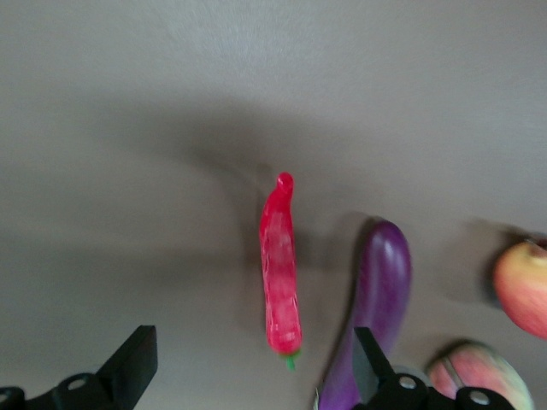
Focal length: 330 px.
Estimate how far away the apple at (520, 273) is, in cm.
27.1
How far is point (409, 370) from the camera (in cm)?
32.9
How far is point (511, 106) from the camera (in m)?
0.241
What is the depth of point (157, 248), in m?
0.249
